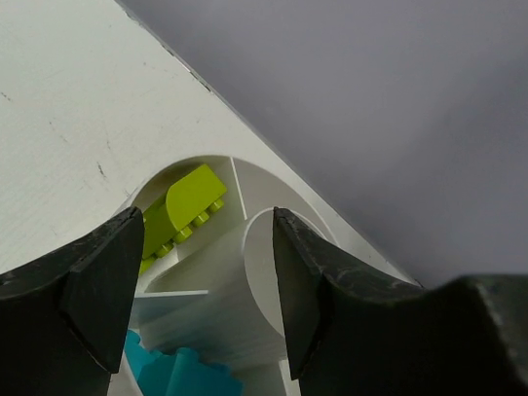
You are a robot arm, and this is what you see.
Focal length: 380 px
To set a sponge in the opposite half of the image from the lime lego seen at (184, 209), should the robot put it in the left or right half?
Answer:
right
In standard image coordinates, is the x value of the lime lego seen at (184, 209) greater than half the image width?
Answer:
no
